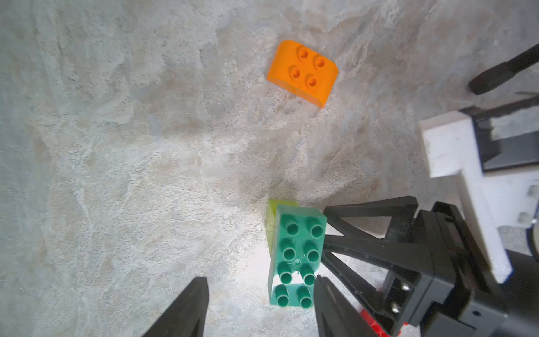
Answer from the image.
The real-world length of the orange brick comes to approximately 0.06 metres.
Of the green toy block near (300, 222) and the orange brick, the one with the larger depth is the orange brick.
